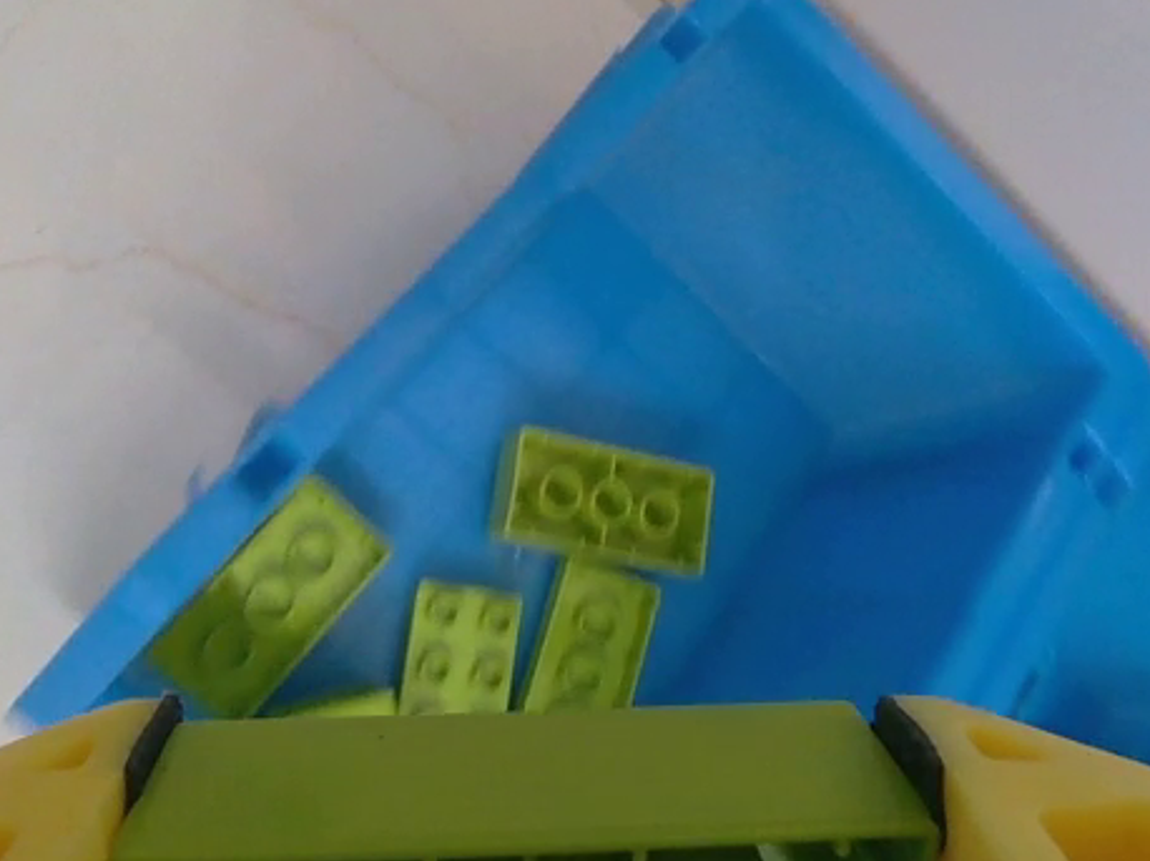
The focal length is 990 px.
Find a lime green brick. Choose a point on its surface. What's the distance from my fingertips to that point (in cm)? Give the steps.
Where the fingertips would meet: at (532, 760), depth ≈ 9.4 cm
Lime green brick: at (601, 608), depth ≈ 29.3 cm
Ahead = object depth - fingertip depth = 29.3 - 9.4 = 19.9 cm
Right of the fingertips ≈ 2.4 cm
Down from the fingertips ≈ 2.9 cm
Distance = sqrt(ahead^2 + right^2 + down^2) = sqrt(19.9^2 + 2.4^2 + 2.9^2) = 20.3 cm
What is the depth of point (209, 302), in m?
0.287
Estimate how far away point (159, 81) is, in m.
0.295
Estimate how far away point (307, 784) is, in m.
0.078
